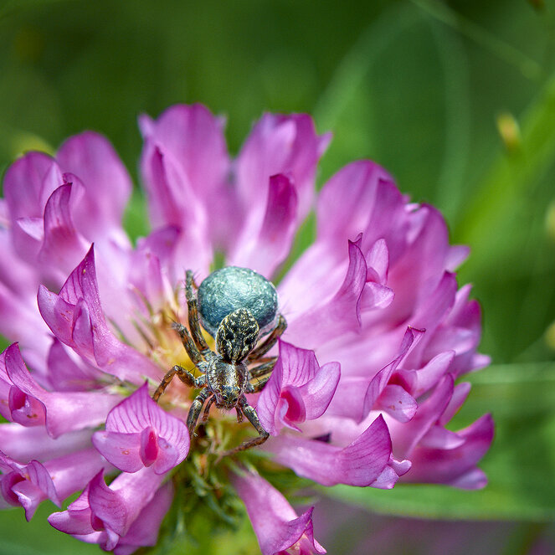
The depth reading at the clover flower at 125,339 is nine centimetres.
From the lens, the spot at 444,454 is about eight centimetres away.
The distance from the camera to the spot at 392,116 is ten centimetres.
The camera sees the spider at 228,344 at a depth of eight centimetres.
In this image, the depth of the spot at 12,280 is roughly nine centimetres.
